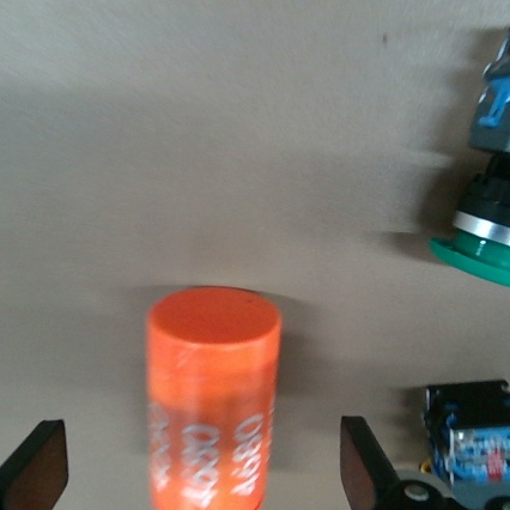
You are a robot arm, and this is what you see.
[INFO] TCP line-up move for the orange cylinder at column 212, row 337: right: 0.00 metres, then up: 0.04 metres
